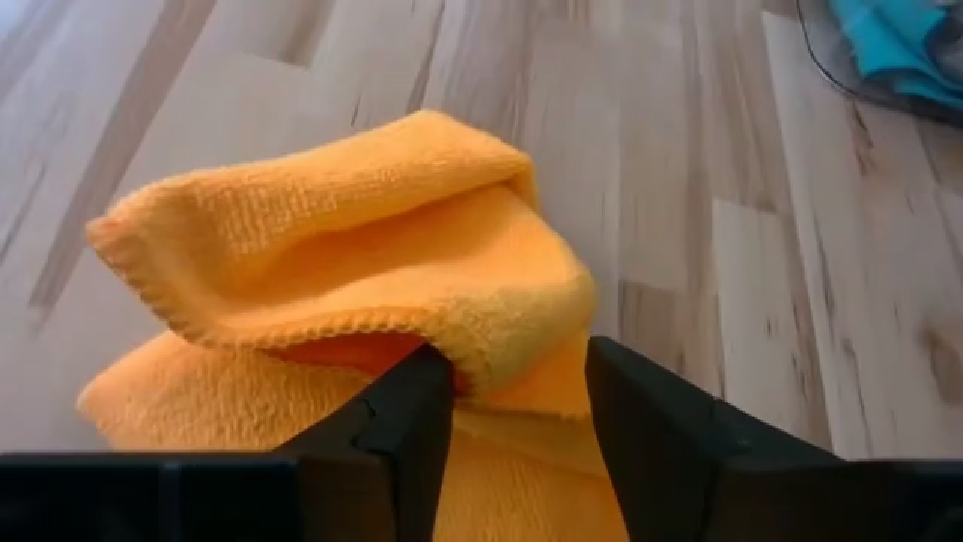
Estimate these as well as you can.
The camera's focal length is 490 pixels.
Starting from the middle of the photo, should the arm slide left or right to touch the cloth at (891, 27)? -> Right.
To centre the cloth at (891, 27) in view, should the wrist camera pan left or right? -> Right.
